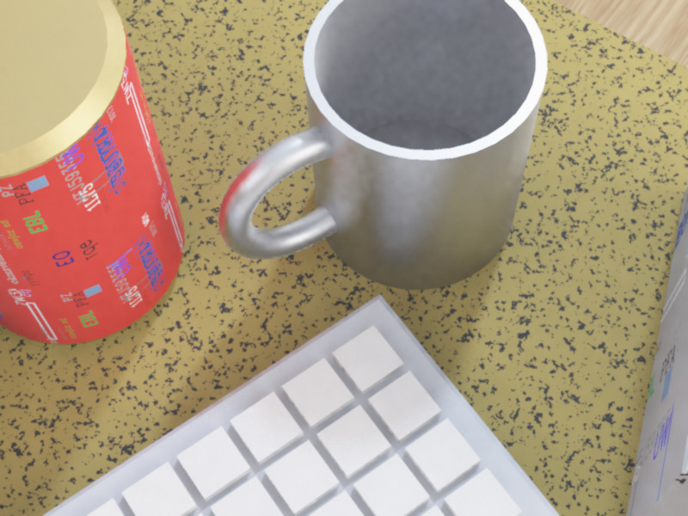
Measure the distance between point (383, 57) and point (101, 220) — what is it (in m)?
0.113

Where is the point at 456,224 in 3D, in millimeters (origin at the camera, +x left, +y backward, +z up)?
(-34, -336, 10)

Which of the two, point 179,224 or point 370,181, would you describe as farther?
point 179,224

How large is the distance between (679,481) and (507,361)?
3.78 inches

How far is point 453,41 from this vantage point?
35.8 cm

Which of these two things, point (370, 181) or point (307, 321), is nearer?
point (370, 181)

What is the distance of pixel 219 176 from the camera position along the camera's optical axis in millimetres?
396

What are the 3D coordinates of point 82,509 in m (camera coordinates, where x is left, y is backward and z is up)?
(0.077, -0.327, -0.074)

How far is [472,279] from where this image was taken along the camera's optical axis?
0.374 m

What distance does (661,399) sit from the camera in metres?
0.323

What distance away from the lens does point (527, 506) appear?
324mm

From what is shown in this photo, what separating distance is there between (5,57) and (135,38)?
14.5 centimetres

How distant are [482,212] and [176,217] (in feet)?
0.331

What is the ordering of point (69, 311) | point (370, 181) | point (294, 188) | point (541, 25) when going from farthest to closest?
point (541, 25) → point (294, 188) → point (69, 311) → point (370, 181)

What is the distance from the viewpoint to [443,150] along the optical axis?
0.993ft

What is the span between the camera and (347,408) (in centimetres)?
34.0

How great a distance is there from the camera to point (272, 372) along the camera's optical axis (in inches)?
13.60
